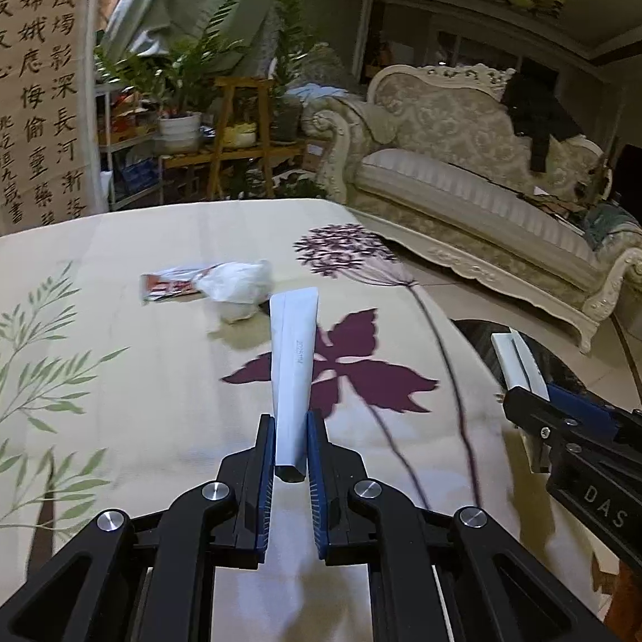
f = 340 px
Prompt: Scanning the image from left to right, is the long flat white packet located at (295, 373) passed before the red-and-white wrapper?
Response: No

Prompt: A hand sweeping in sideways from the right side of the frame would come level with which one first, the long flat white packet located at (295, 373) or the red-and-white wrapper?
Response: The long flat white packet

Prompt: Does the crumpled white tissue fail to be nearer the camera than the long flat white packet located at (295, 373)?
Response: Yes

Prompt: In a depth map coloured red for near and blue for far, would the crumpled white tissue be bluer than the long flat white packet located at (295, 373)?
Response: Yes

